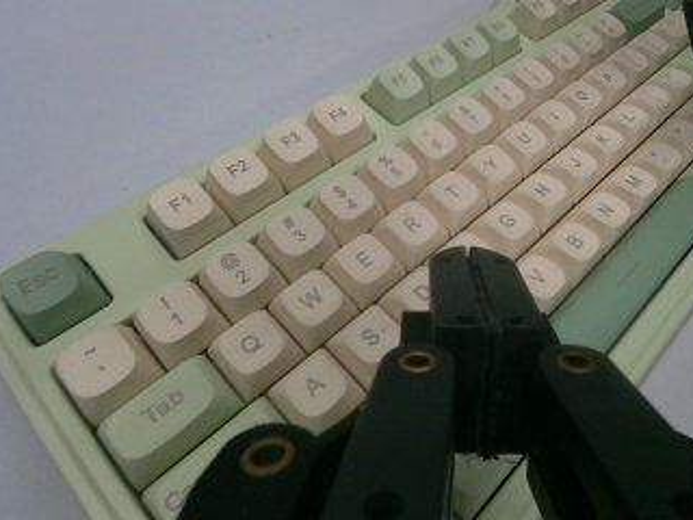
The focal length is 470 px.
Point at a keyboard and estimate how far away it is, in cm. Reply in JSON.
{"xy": [551, 141], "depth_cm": 17.3}
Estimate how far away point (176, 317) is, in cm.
11.6
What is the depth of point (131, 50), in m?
0.23
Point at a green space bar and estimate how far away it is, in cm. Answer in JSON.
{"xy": [607, 300], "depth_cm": 13.6}
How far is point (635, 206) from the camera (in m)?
0.16
